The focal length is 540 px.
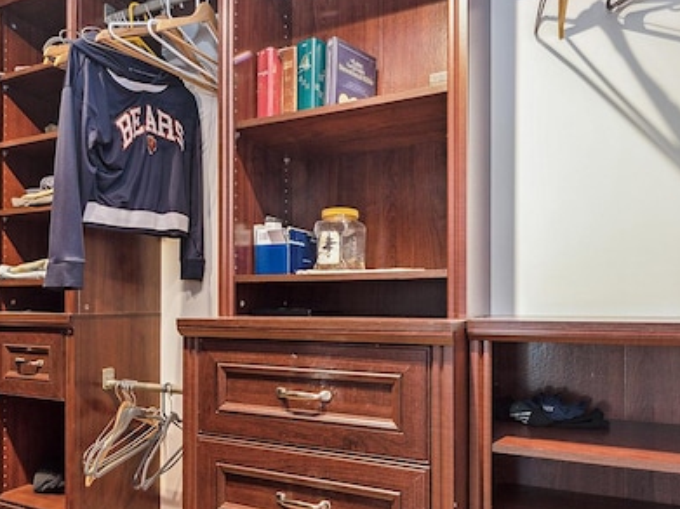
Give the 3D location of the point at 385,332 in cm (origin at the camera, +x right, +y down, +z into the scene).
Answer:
(9, 15, 102)

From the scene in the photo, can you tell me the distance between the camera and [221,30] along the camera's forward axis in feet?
4.61

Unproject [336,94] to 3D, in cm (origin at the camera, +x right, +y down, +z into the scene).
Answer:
(-1, -39, 137)

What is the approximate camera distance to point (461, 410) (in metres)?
1.00

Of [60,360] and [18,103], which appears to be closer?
[60,360]

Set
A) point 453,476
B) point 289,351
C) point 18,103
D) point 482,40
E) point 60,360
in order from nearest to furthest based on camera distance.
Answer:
point 453,476 → point 289,351 → point 482,40 → point 60,360 → point 18,103

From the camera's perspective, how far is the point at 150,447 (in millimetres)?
1776

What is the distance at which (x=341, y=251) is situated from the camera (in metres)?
1.39

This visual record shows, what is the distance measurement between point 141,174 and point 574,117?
4.07 feet

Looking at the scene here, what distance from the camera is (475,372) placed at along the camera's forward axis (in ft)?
3.36

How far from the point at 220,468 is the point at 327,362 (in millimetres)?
361

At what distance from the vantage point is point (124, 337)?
185 centimetres

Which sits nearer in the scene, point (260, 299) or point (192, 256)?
point (260, 299)

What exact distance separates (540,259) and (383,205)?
1.45 ft

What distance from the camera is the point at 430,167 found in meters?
1.46

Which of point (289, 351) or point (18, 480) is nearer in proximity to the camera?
point (289, 351)

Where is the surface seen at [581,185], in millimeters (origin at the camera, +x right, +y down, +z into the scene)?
(610, -173, 1357)

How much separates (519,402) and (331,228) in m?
0.62

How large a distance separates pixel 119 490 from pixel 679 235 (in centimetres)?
184

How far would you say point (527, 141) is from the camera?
4.67 feet

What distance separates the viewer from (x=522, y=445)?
0.99 m

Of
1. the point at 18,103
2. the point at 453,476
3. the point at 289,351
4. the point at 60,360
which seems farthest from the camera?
the point at 18,103

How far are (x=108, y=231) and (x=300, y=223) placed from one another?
65 centimetres
